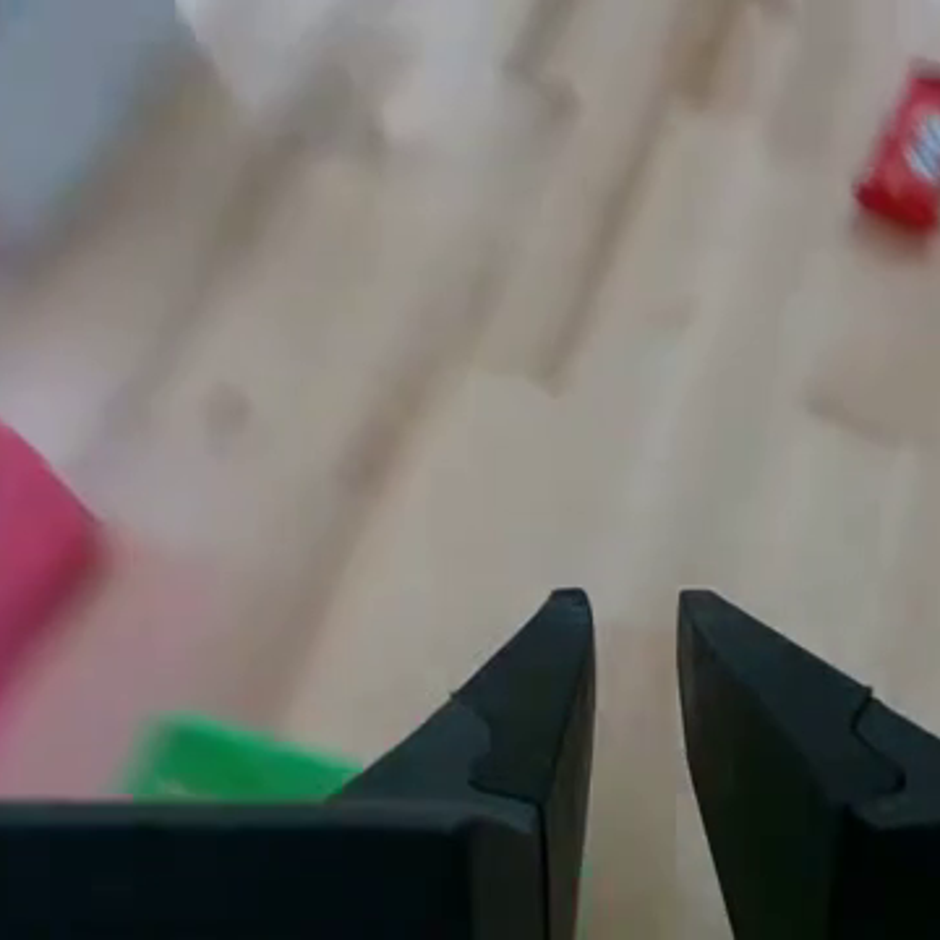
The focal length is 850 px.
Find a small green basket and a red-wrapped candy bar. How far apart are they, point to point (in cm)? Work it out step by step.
Small green basket: pixel (212, 761), depth: about 22.0 cm
Red-wrapped candy bar: pixel (936, 121), depth: about 34.2 cm
Offset across the image: about 32.8 cm
Depth offset = 34.2 - 22.0 = 12.2 cm
Distance = sqrt(offset across the image^2 + depth offset^2) = sqrt(32.8^2 + 12.2^2) = 35.0 cm
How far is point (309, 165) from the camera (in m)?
0.387
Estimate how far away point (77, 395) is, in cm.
34.3
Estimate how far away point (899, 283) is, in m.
0.326
